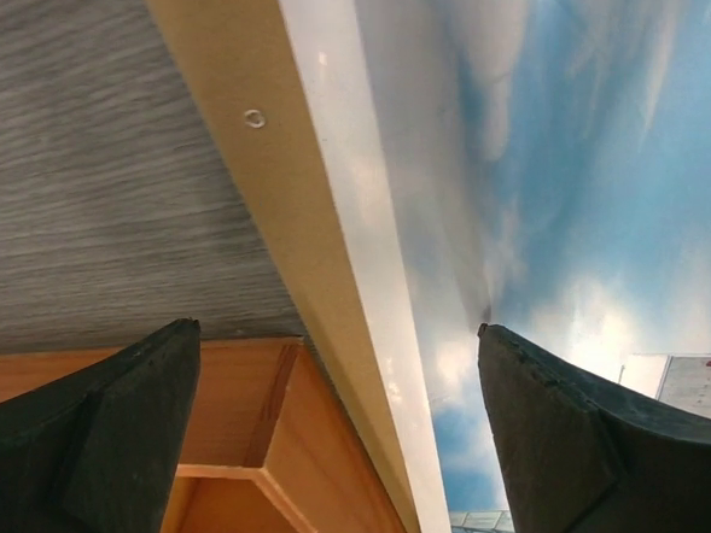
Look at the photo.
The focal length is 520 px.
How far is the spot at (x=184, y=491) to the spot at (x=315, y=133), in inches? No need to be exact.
8in
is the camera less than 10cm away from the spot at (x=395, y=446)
no
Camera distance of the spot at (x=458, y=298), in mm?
154mm
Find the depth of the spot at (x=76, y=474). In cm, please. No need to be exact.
8cm
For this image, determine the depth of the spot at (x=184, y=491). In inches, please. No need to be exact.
9in
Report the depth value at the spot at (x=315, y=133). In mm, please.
123mm
